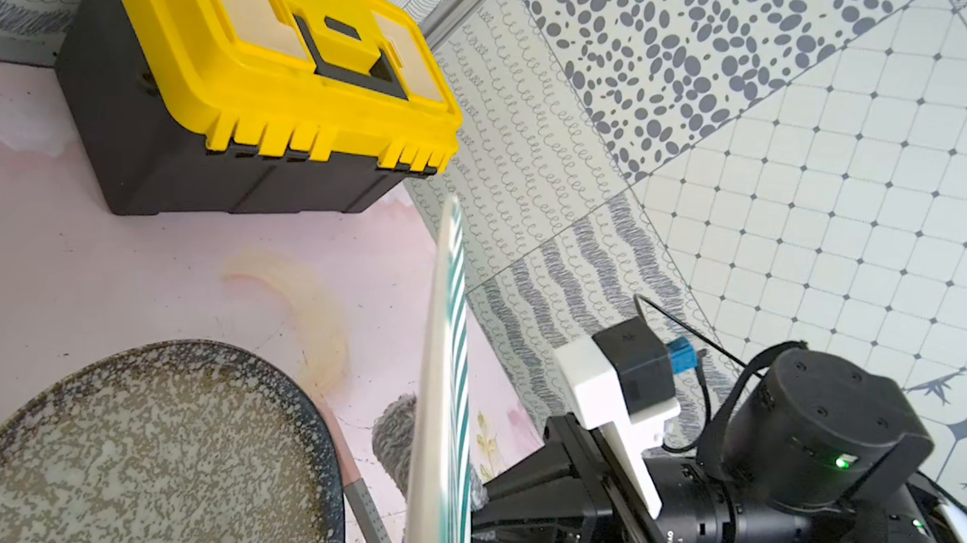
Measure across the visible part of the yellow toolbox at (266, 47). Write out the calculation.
Physical size ≈ 34.6 cm
Edges: (60, 49), (427, 47)
Size in pixels = √((427 − 60)² + (49 − 47)²) = 367 px
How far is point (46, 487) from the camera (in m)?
0.25
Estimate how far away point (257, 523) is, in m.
0.36
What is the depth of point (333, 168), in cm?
53.8
